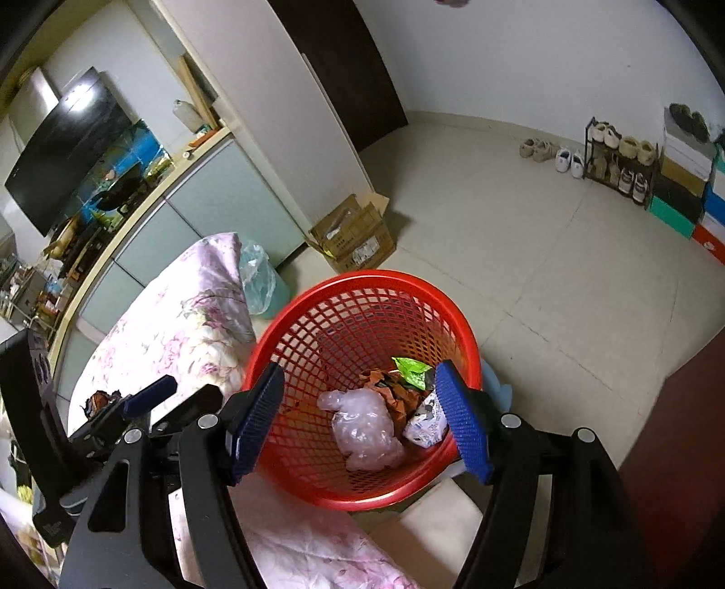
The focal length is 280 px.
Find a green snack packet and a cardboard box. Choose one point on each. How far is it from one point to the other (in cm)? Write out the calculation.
Green snack packet: pixel (413, 371), depth ≈ 33.1 cm
Cardboard box: pixel (353, 238), depth ≈ 104.2 cm
Difference across the image ≈ 32.8 cm
Depth difference = 104.2 - 33.1 = 71.1 cm
Straight-line distance = √(difference across the image² + depth difference²) = √(32.8² + 71.1²) = 78.3 cm
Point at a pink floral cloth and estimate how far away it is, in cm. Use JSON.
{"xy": [187, 328], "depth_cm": 30.3}
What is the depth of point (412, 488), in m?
0.142
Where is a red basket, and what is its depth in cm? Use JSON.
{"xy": [348, 324], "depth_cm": 30.4}
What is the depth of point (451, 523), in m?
0.202
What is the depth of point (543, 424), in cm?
60.6
